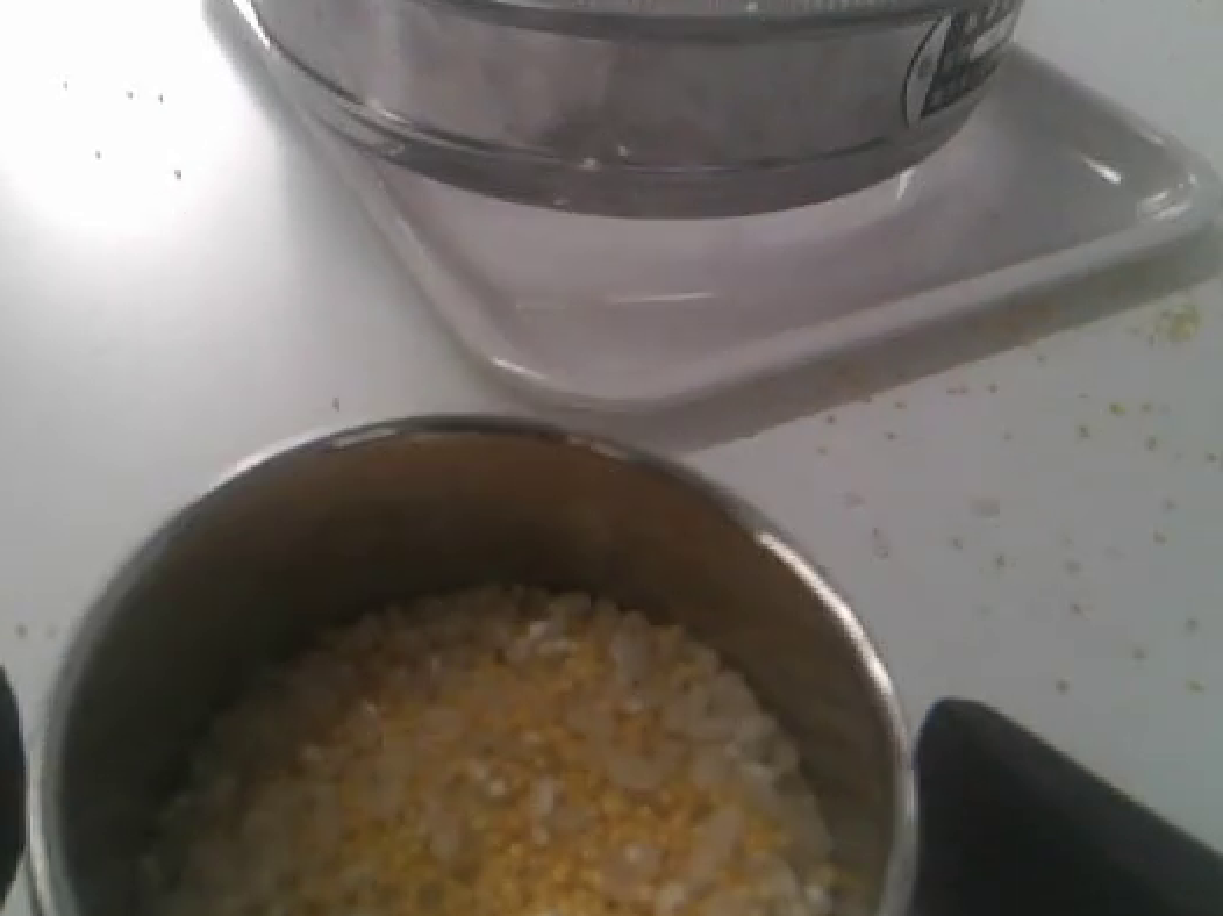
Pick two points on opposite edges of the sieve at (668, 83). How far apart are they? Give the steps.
True size ≈ 16.7 cm
Opposite edges: (287, 83), (987, 83)
Size in the image = 987 - 287 = 700 px
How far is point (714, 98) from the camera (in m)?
0.24
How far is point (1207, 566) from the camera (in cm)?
21.0
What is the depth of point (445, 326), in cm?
24.7
